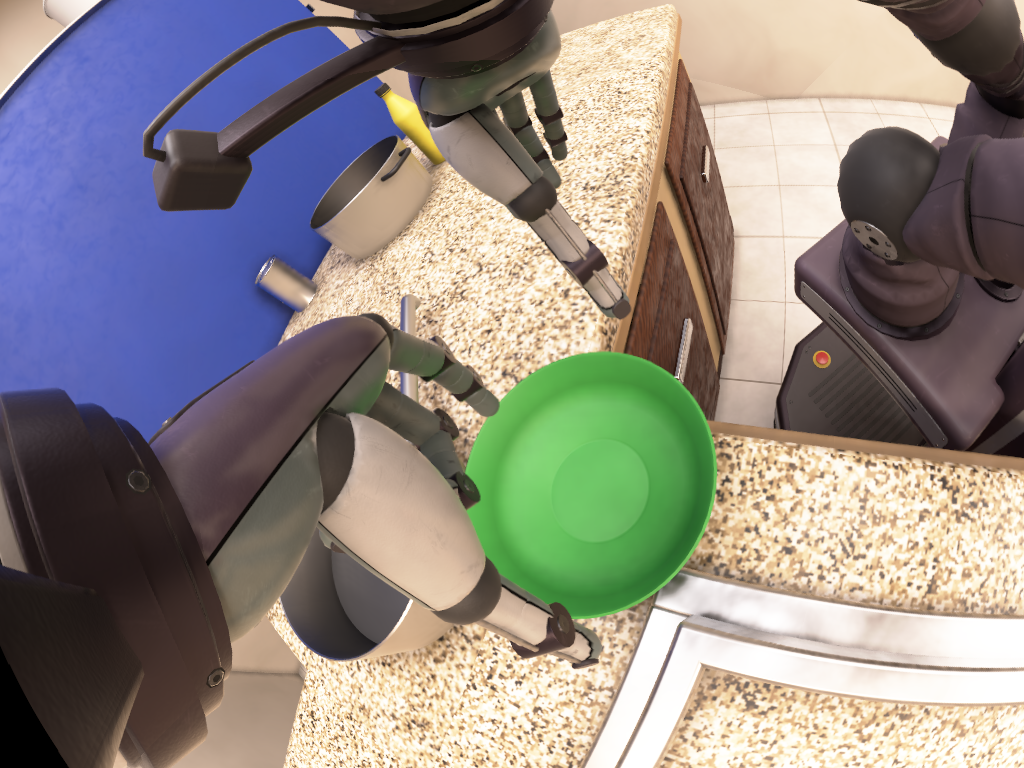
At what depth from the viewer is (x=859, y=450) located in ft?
0.819

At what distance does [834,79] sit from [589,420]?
7.627 ft

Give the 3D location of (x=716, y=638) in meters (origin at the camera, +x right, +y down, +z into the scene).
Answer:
(0.116, 0.145, 0.183)

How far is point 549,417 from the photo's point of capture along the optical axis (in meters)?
0.360

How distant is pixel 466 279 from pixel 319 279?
0.532 m

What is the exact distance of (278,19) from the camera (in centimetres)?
65.9

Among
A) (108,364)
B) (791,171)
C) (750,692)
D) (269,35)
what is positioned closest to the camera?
(269,35)

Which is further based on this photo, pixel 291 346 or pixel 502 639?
pixel 502 639

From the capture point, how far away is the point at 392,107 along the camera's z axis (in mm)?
677

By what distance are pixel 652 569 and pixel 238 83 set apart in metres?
1.201

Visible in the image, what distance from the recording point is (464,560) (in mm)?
93

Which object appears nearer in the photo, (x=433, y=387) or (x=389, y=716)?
(x=389, y=716)

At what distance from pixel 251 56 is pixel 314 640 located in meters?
1.203

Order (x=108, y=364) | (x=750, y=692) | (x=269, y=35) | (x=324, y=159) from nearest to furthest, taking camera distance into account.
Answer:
(x=269, y=35)
(x=750, y=692)
(x=108, y=364)
(x=324, y=159)

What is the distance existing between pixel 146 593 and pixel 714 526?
0.312 meters

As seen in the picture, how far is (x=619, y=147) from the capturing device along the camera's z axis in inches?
19.84

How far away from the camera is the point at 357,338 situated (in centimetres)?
10.4

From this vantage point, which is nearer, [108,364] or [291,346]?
[291,346]

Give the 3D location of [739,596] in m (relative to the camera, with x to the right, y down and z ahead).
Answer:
(0.152, 0.142, 0.221)

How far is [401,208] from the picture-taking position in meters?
0.705

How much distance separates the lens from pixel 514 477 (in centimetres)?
35.5

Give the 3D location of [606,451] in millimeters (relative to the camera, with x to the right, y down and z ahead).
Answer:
(78, 56, 331)

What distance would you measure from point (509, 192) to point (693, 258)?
78.2cm
